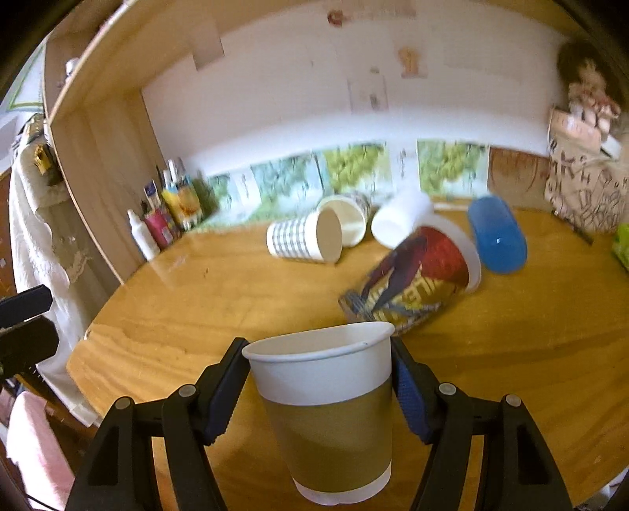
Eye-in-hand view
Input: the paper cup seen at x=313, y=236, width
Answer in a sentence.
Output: I'd estimate 5.3 cm.
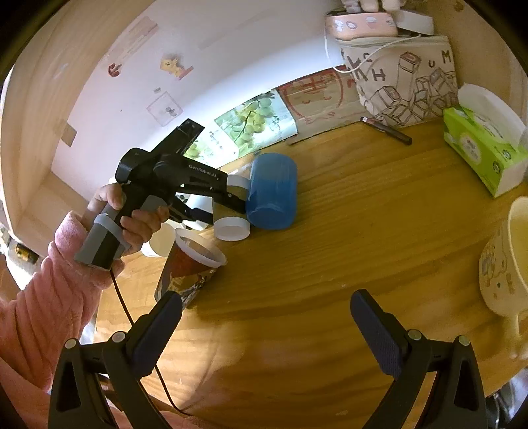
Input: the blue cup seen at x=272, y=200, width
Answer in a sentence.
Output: I'd estimate 6.3 cm.
